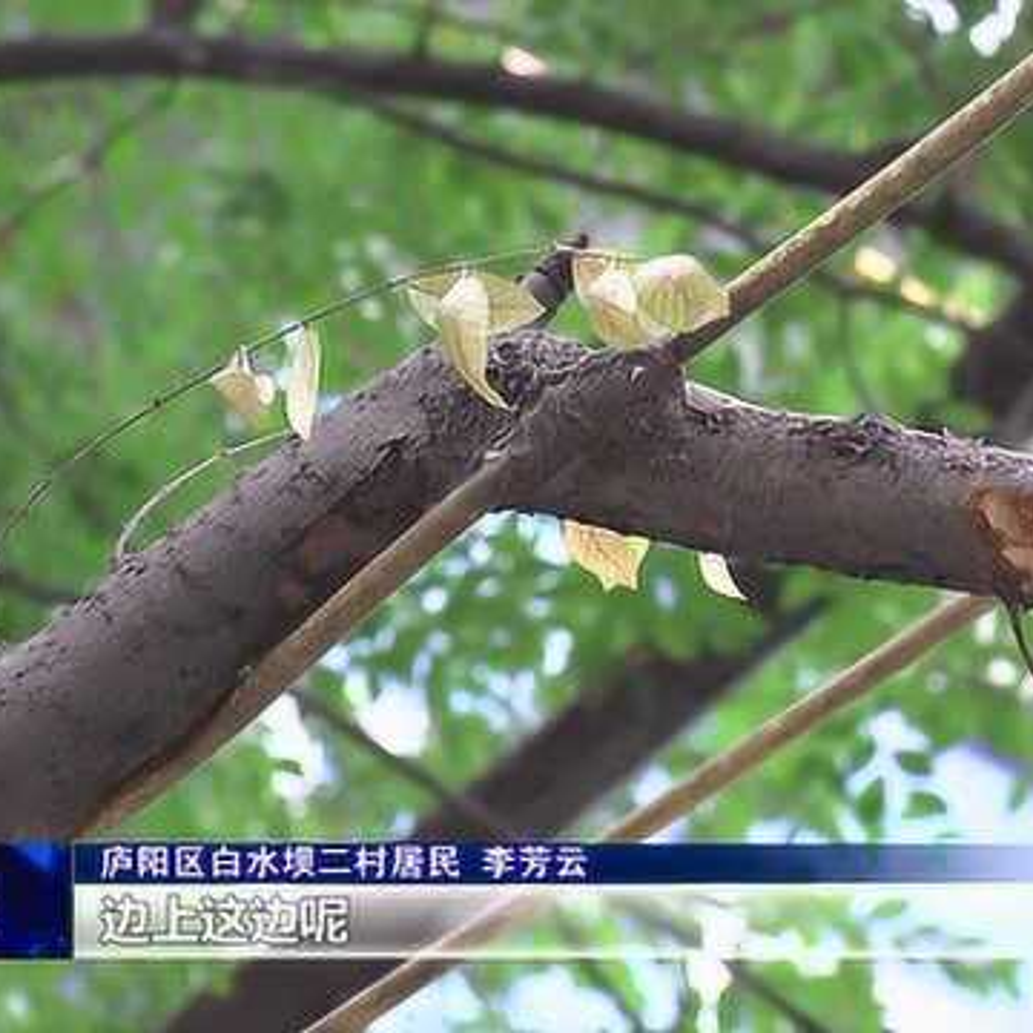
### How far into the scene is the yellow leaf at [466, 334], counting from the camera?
4.9 feet

